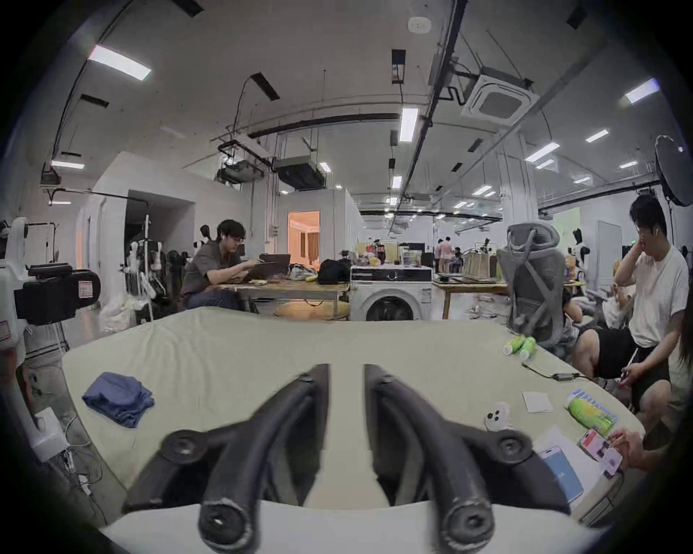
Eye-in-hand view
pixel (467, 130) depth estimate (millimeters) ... 4863
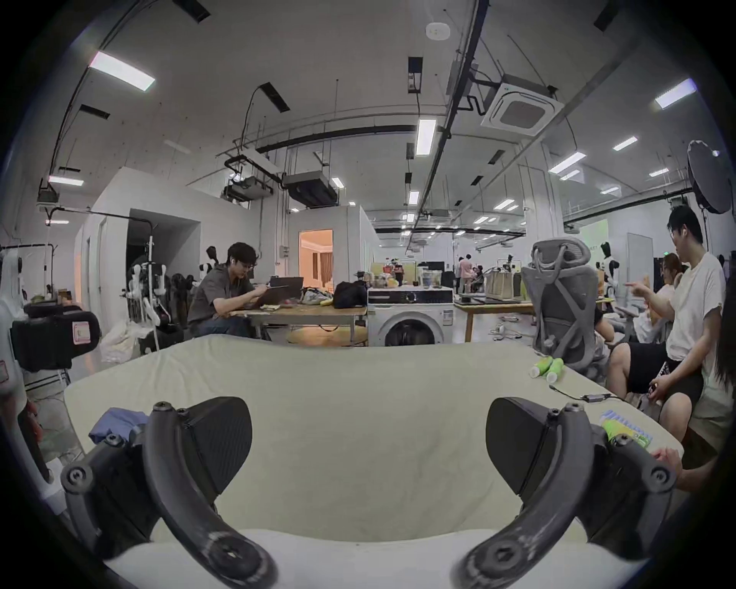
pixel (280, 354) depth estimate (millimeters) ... 1029
